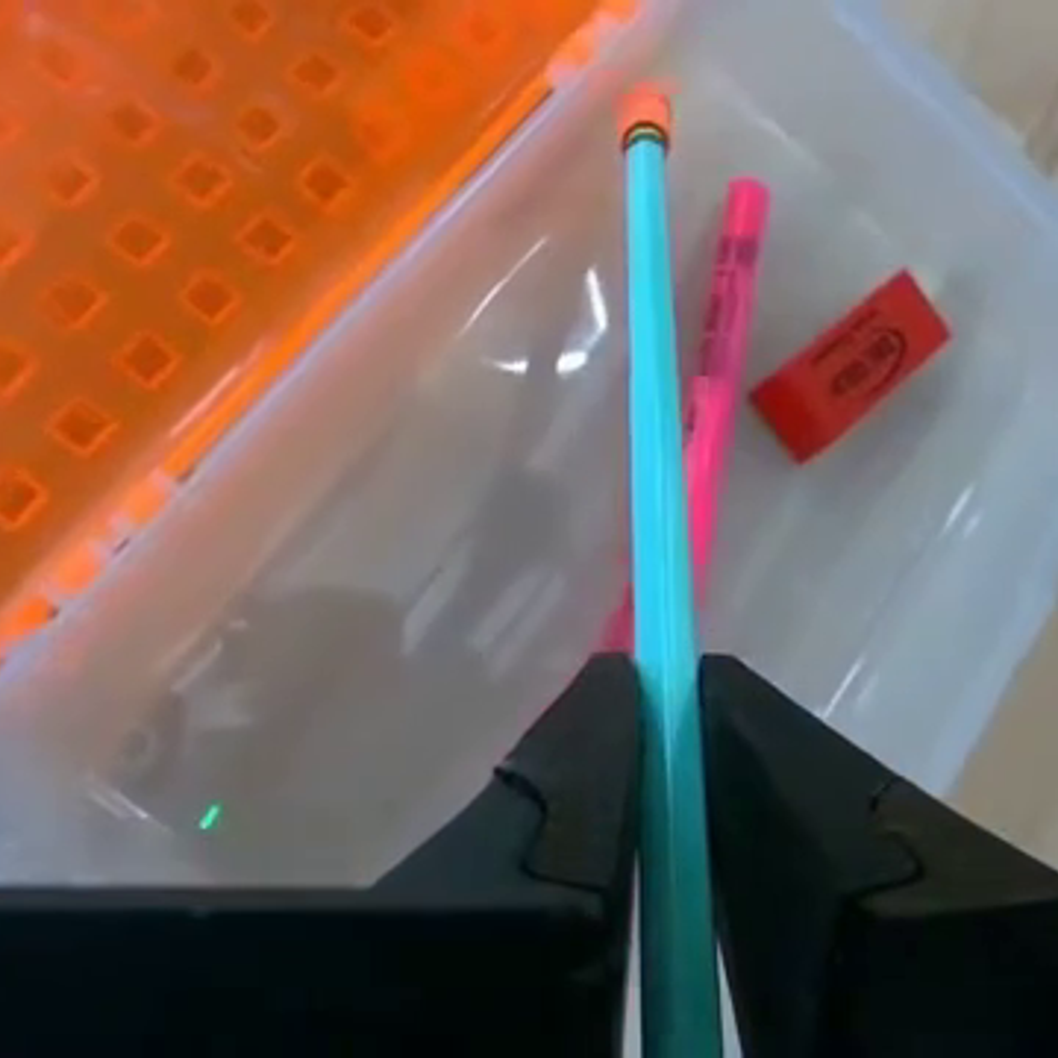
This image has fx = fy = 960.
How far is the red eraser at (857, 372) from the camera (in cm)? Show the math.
True size ≈ 1.9 cm
Edges: (826, 333), (879, 400)
Size in pixels = √((879 − 826)² + (400 − 333)²) = 85 px
Distance = focal length × true size / size in pixels = 960 × 1.9 / 85 = 21.5 cm
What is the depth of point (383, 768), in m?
0.19
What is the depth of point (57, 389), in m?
0.18
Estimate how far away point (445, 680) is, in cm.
19.6
